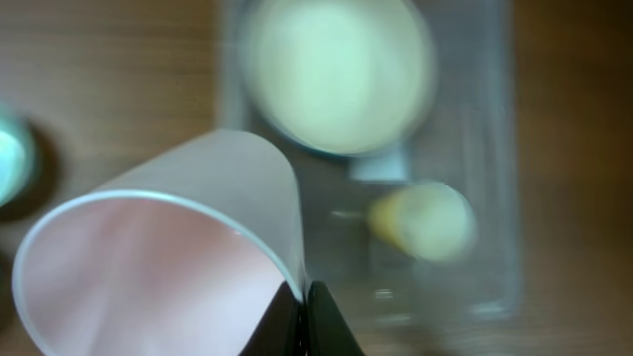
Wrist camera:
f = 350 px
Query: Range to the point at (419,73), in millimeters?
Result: 417 mm
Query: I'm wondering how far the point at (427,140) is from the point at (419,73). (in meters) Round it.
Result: 0.09 m
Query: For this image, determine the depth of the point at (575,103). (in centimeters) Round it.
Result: 53 cm
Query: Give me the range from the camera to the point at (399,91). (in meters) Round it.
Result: 0.42 m
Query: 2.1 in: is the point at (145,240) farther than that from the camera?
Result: yes
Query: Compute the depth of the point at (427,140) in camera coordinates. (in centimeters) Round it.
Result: 47 cm
